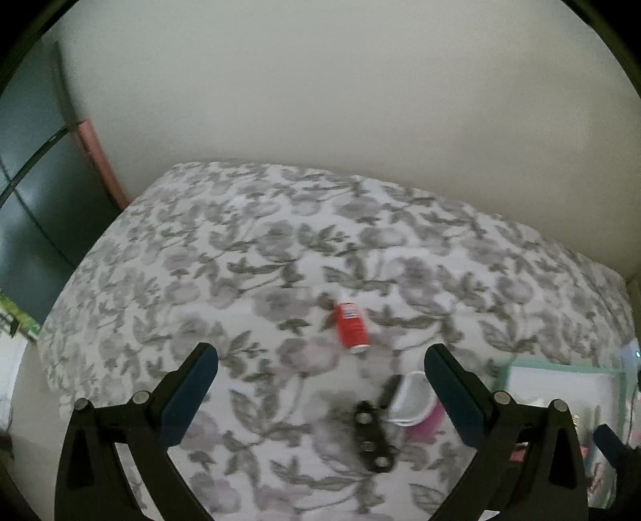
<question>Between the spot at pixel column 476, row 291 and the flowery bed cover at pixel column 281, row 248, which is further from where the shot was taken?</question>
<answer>the flowery bed cover at pixel column 281, row 248</answer>
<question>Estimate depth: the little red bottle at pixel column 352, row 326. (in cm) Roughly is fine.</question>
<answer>25 cm</answer>
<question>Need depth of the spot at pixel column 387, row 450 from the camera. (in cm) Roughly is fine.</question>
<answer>16 cm</answer>
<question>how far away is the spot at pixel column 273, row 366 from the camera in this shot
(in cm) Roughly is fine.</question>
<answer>25 cm</answer>
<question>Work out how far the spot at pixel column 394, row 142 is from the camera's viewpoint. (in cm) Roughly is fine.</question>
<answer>39 cm</answer>
